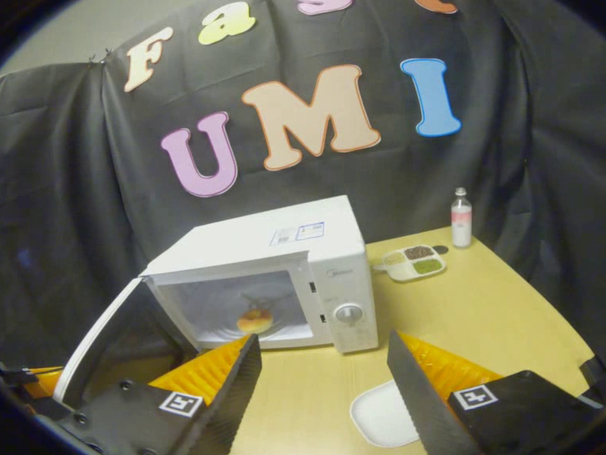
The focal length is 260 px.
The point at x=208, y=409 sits 6cm from the camera.
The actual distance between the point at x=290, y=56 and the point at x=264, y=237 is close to 65cm.
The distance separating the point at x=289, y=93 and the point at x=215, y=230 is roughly 51cm.
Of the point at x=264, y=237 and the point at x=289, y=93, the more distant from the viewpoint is the point at x=289, y=93.
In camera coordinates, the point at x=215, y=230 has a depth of 57cm.
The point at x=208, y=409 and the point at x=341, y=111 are 78cm apart.
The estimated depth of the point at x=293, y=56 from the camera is 61cm.
